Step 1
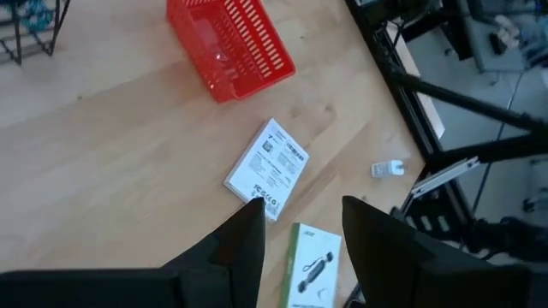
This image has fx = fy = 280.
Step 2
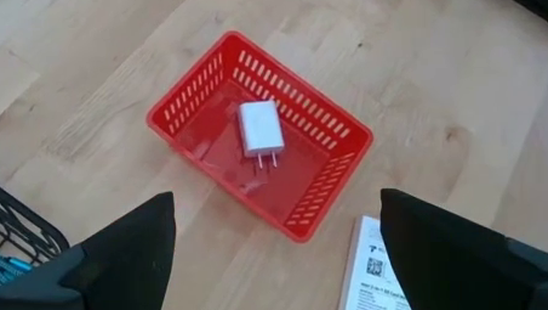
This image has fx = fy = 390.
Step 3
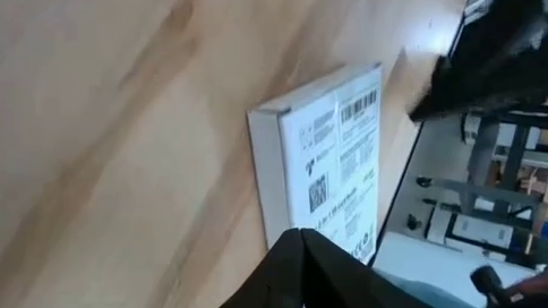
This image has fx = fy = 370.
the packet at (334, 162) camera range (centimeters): 16
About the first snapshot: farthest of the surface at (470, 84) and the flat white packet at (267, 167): surface at (470, 84)
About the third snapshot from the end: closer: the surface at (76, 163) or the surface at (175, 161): surface at (76, 163)
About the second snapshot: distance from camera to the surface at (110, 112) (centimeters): 34
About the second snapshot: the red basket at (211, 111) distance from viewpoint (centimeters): 36
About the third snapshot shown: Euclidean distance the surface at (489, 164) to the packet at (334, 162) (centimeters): 367
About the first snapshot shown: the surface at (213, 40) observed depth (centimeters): 37
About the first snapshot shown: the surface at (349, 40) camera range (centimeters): 57
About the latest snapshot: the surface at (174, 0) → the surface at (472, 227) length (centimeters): 348
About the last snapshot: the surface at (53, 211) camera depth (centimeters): 8
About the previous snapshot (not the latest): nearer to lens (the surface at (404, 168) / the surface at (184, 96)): surface at (184, 96)
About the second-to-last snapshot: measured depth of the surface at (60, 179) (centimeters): 31
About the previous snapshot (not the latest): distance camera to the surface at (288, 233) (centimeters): 29
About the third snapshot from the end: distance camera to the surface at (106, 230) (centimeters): 26
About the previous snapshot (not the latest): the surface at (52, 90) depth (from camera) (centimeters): 33
